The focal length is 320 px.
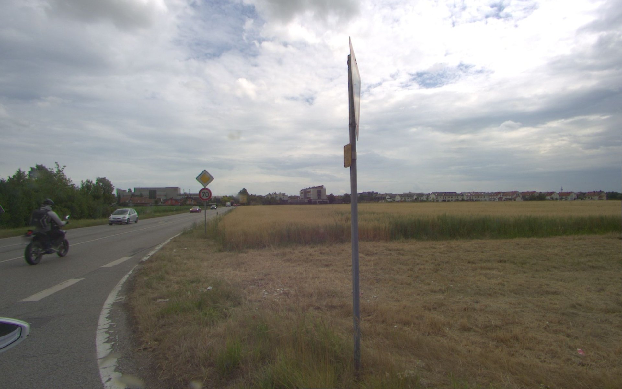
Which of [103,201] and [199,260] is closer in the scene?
[199,260]

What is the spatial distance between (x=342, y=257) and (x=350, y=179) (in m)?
6.56

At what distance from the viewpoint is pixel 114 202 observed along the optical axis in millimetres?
55523

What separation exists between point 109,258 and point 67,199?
4203cm

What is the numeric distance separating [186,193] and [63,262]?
242 inches

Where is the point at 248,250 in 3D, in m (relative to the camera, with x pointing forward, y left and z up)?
(10.76, 2.11, -1.63)

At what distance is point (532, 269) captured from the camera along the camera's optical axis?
774cm

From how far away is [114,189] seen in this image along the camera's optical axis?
56.1m

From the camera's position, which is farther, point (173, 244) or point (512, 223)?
point (512, 223)

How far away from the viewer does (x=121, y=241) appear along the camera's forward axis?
13.9 meters

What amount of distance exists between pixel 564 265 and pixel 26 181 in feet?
159

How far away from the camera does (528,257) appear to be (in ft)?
30.5

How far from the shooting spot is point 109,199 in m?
54.0

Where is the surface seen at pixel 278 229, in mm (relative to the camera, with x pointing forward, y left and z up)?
(13084, 1349, -1165)

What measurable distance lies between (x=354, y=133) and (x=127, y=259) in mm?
8572

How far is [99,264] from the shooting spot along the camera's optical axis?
8.15m

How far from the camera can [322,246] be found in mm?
11503

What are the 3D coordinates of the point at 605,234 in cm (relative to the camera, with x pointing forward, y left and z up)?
(1543, -1428, -159)

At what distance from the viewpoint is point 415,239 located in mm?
13228

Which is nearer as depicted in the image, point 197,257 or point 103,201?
point 197,257

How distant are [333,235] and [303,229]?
128 centimetres

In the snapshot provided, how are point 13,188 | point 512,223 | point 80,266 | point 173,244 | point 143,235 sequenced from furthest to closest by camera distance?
point 13,188 → point 143,235 → point 512,223 → point 173,244 → point 80,266

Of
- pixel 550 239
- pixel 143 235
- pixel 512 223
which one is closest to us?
pixel 550 239
